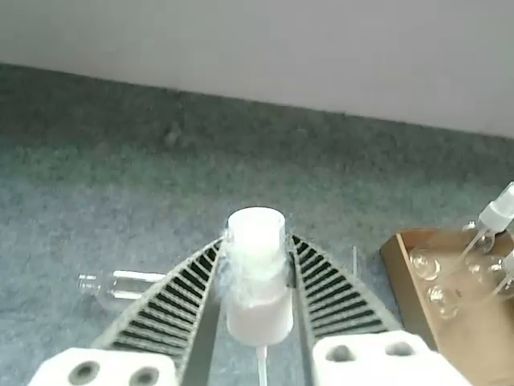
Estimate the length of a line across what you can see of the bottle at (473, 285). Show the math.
Actual span ≈ 5.0 cm
Edges: (466, 262), (480, 304)
Span in the image = √((480 - 466)² + (304 - 262)²) = 44 px
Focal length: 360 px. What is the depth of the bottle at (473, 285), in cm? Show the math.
Distance = focal length × actual span / span in the image = 360 × 5.0 / 44 = 40.9 cm
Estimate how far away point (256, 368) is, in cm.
33.2
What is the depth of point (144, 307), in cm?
9.2
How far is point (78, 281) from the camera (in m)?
0.34
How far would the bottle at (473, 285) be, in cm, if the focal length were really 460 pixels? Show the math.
Distance = focal length × actual span / span in the image = 460 × 5.0 / 44 = 52.3 cm
